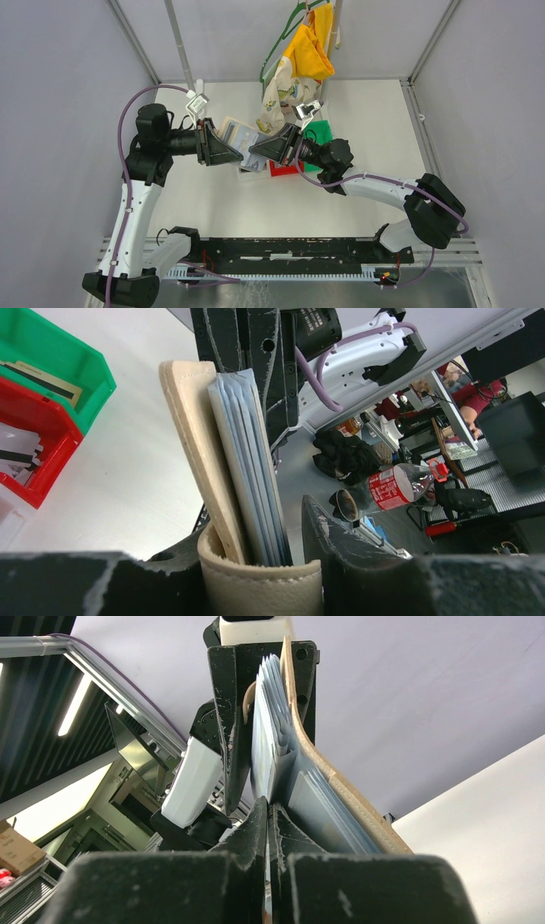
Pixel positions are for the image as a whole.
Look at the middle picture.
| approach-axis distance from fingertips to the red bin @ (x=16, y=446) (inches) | 7 |
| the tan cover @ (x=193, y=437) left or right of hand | left |
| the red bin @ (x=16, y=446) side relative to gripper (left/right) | left |
